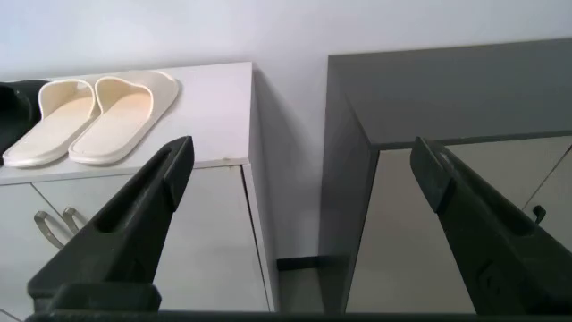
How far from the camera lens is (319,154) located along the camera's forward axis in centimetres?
72.9

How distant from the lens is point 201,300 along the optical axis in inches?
23.96

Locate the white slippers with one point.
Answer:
[89,114]

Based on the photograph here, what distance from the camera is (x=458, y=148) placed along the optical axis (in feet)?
1.239

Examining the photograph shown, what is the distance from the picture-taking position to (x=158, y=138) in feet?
1.319
